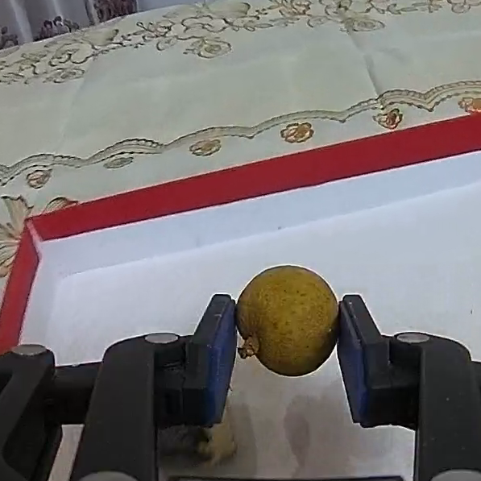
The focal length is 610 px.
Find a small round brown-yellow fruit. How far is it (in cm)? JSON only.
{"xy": [288, 311], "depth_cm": 13.1}
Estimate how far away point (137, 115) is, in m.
0.384
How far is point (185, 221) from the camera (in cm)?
26.0
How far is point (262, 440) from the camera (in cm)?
18.3
